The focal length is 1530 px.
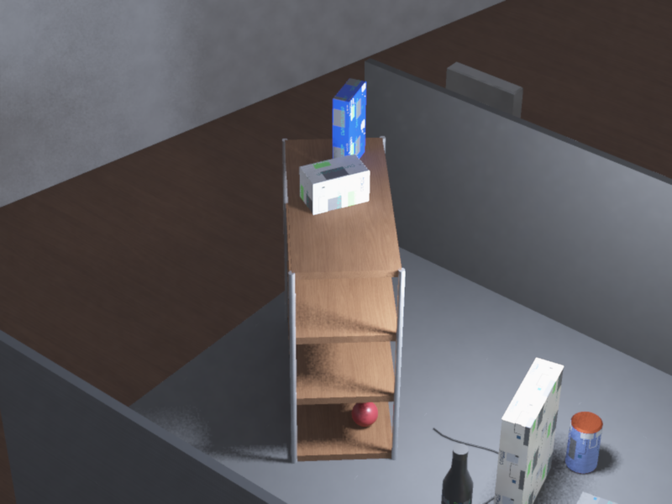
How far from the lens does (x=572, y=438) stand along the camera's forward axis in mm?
3147

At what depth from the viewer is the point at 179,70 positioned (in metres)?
5.754

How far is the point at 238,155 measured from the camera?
578.8 cm

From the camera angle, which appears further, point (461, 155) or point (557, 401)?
point (461, 155)

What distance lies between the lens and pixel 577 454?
3.157m

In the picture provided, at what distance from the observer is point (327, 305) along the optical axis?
309.0 cm

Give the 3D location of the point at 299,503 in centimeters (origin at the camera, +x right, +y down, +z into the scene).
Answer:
(-7.4, 51.2, 311.7)

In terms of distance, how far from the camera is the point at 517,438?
2.921m

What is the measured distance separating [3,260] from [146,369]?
0.780 metres

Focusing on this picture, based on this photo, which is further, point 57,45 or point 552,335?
point 57,45

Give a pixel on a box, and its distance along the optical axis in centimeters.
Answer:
(528, 435), 290.3 centimeters

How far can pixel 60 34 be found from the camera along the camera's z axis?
531.5 centimetres

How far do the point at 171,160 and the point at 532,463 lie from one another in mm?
3025

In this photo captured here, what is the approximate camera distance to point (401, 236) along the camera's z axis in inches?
149.35

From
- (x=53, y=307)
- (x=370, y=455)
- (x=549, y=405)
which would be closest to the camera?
(x=549, y=405)

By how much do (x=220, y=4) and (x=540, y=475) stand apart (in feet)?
10.088

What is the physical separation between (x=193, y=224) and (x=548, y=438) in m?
2.563

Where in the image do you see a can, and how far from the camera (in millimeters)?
[584, 442], 3131 millimeters

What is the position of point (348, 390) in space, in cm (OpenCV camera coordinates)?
(2.5, 28.2, 312.7)
